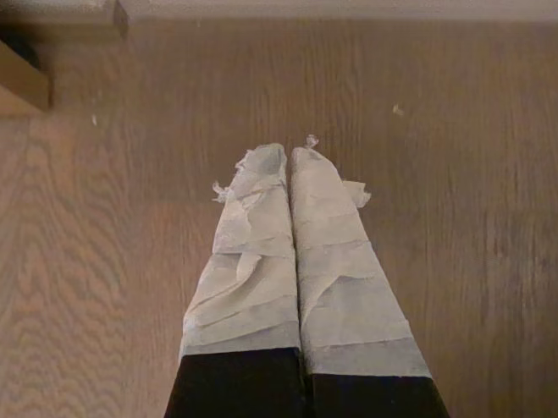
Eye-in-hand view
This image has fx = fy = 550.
Q1. Depth of the surface at column 277, row 107 from the viewer?
A: 1.07 meters B: 0.38 meters C: 0.63 meters
A1. C

Q2. Has the surface at column 425, row 119 got more than 1 meter of space between it and the camera?
A: Yes B: No
A2. B

Q3. Can you estimate how far the surface at column 406, row 29 is from the surface at column 277, row 107?
A: 0.17 meters B: 0.05 meters C: 0.03 meters D: 0.09 meters
A3. A

